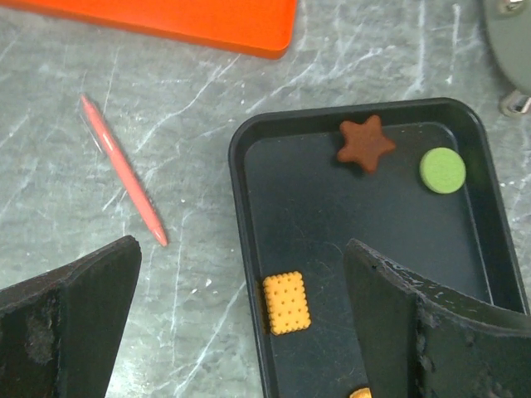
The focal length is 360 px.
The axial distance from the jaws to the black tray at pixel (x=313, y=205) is five inches.
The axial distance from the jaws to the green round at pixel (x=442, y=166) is six inches.
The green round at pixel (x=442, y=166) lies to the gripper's right.
